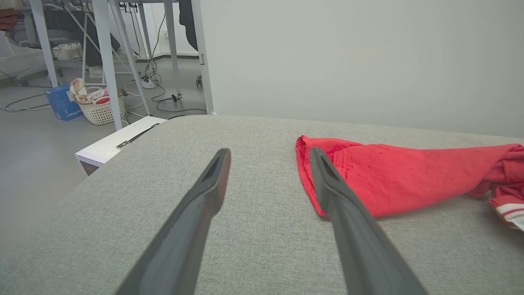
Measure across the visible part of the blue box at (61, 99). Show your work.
Actual size ≈ 20.7 cm
Edge pixels: (55, 87), (71, 119)
Size in pixels = √((71 − 55)² + (119 − 87)²) = 36 px
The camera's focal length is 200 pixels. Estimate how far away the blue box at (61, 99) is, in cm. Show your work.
Depth = focal length × actual size ÷ size in pixels = 200 × 20.7 ÷ 36 = 115.0 cm
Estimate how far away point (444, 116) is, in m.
0.605
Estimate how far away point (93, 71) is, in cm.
197.8
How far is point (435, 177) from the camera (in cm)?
23.9
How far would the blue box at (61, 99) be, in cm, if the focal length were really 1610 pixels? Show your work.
Depth = focal length × actual size ÷ size in pixels = 1610 × 20.7 ÷ 36 = 925.8 cm
